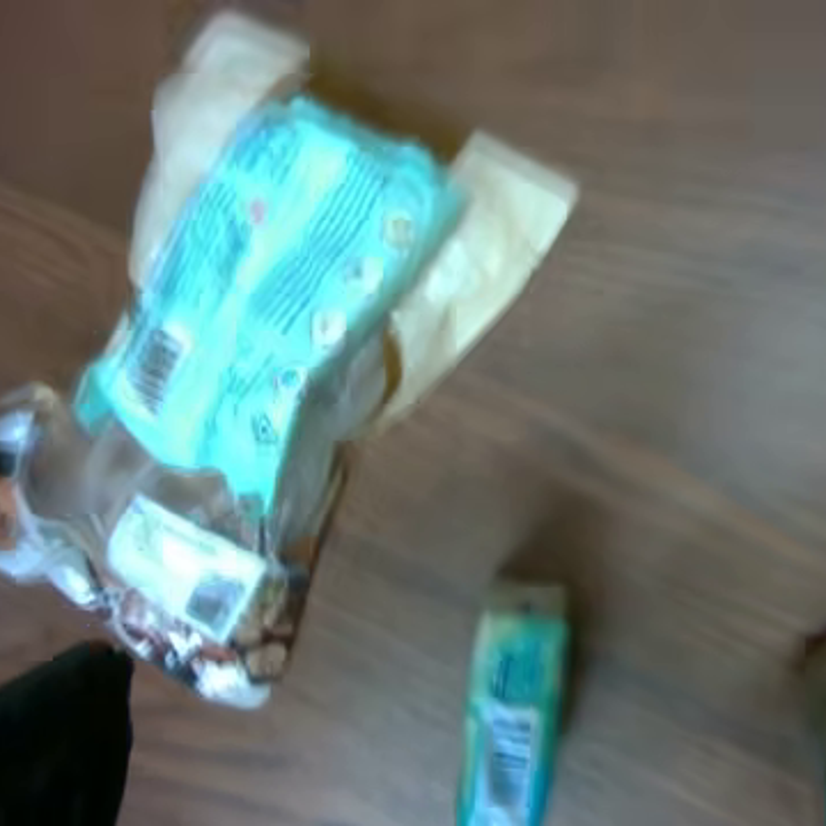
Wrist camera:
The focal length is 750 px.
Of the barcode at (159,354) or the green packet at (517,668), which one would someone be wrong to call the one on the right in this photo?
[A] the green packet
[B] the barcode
[B] the barcode
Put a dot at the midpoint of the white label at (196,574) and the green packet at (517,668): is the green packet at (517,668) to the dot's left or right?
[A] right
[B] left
[A] right
